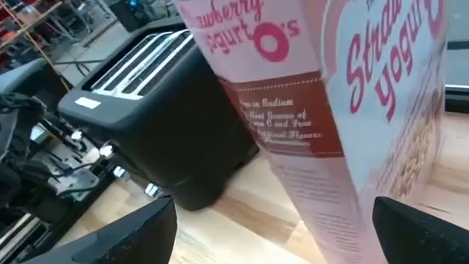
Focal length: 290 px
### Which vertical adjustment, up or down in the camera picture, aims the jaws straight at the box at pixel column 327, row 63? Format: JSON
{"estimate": "up"}

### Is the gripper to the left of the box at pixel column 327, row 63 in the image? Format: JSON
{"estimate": true}

